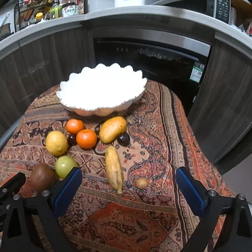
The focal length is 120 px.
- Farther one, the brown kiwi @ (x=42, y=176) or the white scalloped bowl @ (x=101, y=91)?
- It would be the white scalloped bowl.
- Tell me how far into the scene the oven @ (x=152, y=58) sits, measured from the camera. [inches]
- It's about 18.3 in away.
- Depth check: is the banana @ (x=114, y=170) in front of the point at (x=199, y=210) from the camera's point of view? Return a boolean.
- false
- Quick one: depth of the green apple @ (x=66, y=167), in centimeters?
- It's about 19.3 cm away.
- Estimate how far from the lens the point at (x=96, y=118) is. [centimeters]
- 33.3 cm, roughly.
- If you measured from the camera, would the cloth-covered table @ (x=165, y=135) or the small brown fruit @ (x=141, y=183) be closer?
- It's the small brown fruit.
